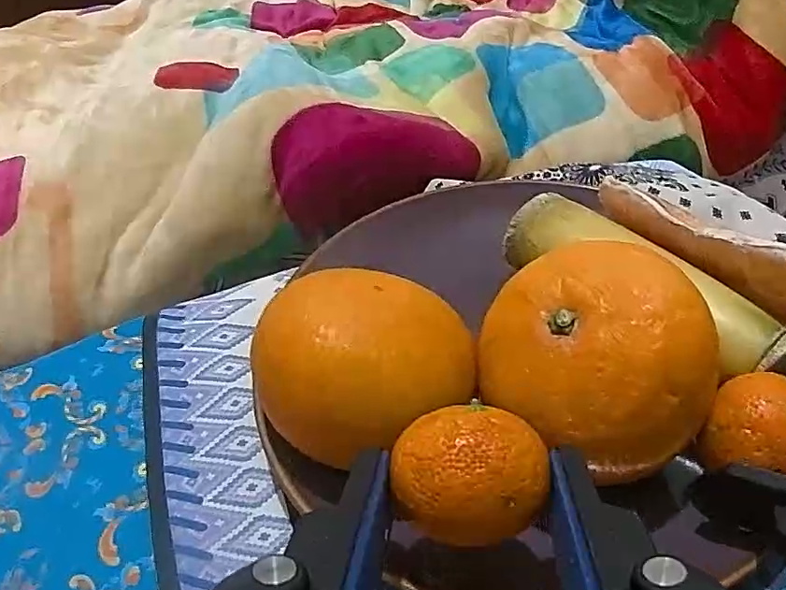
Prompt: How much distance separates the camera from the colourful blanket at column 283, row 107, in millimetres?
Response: 363 mm.

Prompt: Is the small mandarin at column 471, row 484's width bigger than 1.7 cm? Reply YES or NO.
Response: YES.

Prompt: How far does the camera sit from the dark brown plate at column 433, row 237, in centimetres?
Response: 23.7 cm.

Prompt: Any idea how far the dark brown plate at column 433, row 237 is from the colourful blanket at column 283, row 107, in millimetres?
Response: 203 mm.

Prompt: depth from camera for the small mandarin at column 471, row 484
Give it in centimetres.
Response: 10.4 cm.

